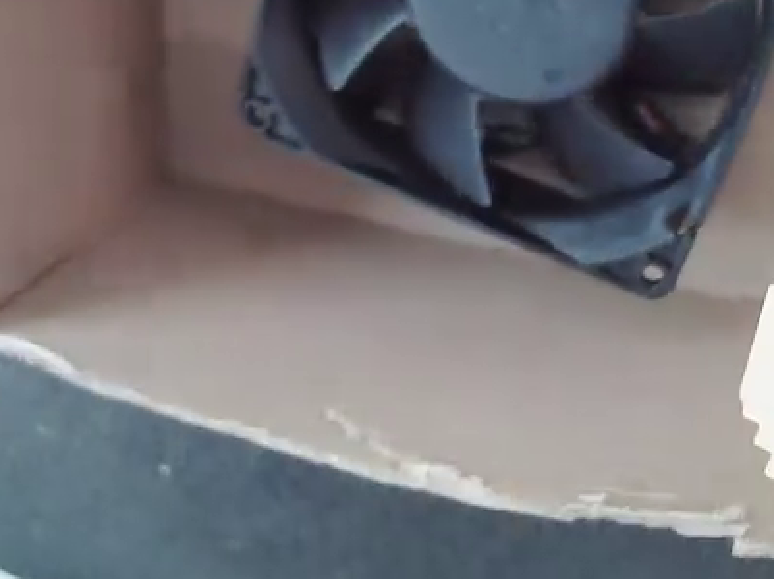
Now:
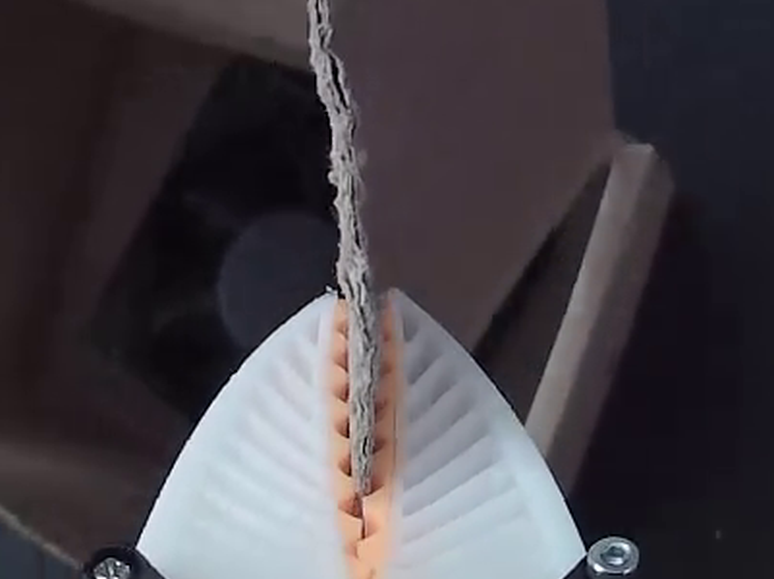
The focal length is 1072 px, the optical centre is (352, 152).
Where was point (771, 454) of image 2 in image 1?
out of view
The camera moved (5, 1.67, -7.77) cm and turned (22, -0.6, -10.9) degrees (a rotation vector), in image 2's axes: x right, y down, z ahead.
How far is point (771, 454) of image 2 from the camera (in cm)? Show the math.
Same point in image 1: out of view, so can't triangulate
Estimated depth ≈ 24.6 cm
